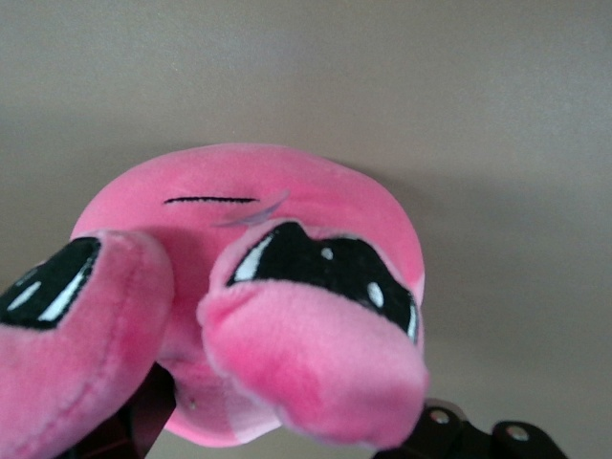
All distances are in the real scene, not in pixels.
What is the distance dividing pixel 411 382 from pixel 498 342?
0.729 feet

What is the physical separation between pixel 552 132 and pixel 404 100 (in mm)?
97

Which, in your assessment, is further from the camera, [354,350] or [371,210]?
[371,210]

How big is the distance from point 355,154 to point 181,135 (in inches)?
4.49

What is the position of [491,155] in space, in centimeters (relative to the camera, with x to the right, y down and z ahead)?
(11.9, -4.9, 23.9)

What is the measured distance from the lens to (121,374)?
9.6cm

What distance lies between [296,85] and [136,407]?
191mm

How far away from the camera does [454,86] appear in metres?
0.227

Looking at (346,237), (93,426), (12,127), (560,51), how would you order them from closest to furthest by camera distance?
(93,426), (346,237), (560,51), (12,127)

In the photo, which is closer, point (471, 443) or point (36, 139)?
point (471, 443)

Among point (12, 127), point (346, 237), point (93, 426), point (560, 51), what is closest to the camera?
point (93, 426)

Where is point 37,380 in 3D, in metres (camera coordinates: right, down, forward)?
(-0.064, 0.035, 0.086)

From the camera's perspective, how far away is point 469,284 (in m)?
0.267

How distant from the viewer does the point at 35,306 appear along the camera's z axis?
0.097 metres

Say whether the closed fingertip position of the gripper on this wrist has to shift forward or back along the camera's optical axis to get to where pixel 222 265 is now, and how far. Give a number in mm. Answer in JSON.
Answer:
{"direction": "back", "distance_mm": 53}

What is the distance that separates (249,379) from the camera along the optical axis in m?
0.095

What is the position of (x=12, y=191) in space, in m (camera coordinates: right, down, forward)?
(-0.206, -0.027, 0.255)

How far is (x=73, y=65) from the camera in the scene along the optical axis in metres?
0.229

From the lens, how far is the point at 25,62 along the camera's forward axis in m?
0.229

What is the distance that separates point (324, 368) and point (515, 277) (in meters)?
0.227

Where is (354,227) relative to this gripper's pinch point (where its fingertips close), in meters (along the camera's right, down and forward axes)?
(0.035, -0.062, 0.033)

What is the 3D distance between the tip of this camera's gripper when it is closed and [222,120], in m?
0.156

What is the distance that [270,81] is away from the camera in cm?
22.9

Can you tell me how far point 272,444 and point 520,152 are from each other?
30.0 cm

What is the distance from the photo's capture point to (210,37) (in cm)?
22.2

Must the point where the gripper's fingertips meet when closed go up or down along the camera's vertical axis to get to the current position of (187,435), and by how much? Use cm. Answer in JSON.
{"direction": "down", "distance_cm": 3.4}

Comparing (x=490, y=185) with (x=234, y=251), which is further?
(x=490, y=185)
